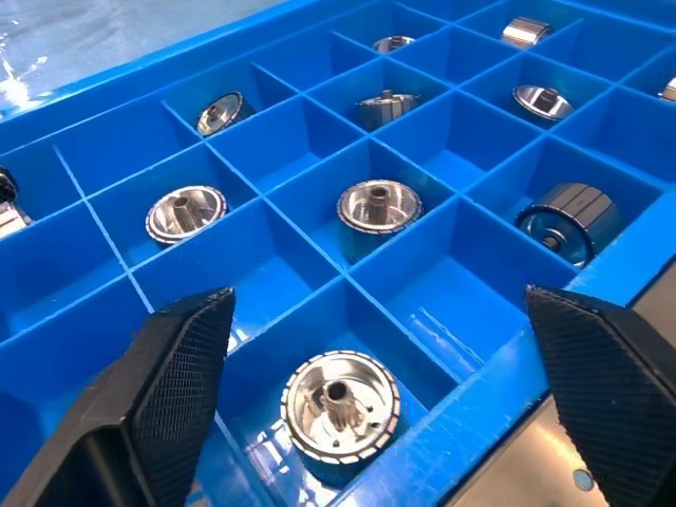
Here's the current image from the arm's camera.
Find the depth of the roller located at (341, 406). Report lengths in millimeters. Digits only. 120
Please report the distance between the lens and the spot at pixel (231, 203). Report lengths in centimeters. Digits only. 19.6
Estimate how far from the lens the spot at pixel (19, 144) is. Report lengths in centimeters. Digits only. 18.0
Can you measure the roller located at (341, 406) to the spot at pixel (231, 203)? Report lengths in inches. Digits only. 4.4
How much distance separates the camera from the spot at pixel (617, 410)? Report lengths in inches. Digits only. 2.7
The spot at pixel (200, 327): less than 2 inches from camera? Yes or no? no
